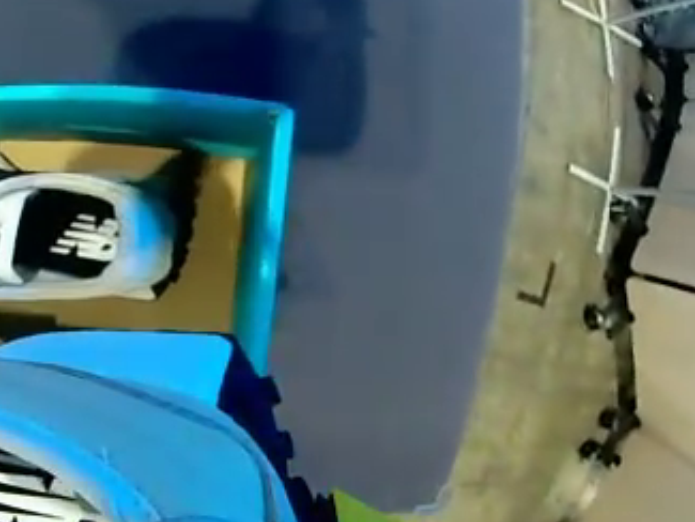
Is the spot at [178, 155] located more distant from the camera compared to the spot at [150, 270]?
yes

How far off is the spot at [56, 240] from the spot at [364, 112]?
Measured in 3D, the distance from the spot at [364, 112] to the spot at [56, 240] is 25.6 cm.

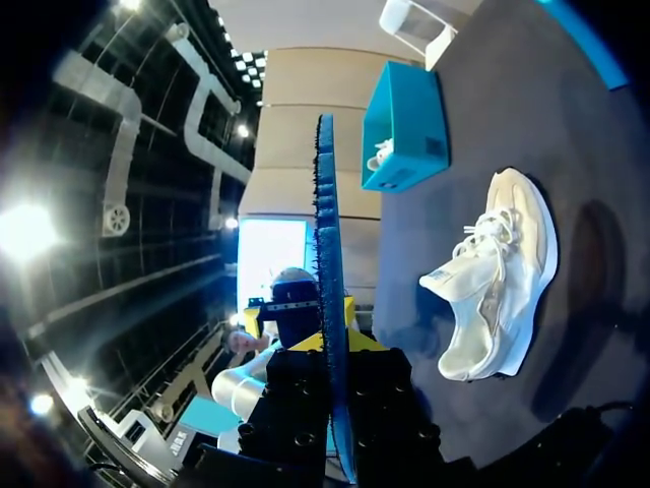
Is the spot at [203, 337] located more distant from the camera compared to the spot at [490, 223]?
yes

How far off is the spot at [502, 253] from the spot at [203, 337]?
Measured in 3D, the distance from the spot at [203, 337] to the spot at [502, 253] is 655.6 cm.

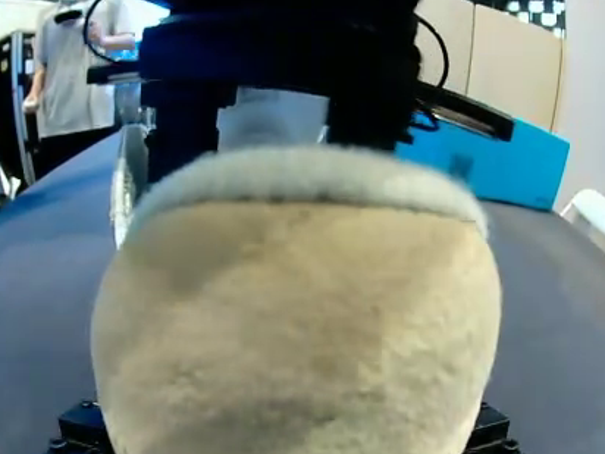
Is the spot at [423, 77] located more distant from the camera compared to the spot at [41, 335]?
yes

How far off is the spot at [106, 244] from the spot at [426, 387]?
Measured in 3D, the distance from the spot at [426, 387] to the spot at [106, 244] is 26.8 cm.

